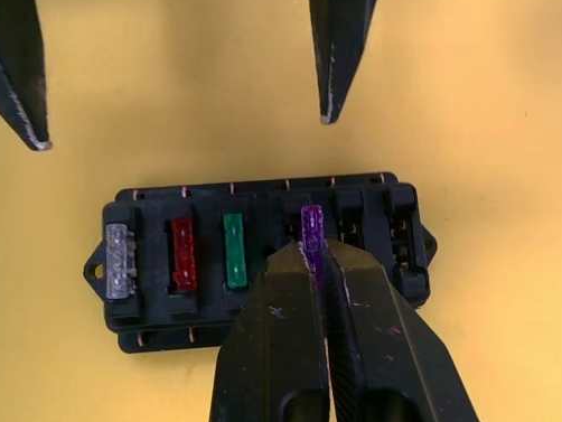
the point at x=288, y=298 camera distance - 2.8 in
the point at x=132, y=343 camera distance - 5.1 in
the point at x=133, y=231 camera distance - 4.6 in
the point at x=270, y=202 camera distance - 4.9 in
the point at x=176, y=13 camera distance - 6.2 in
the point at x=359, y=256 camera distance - 3.4 in
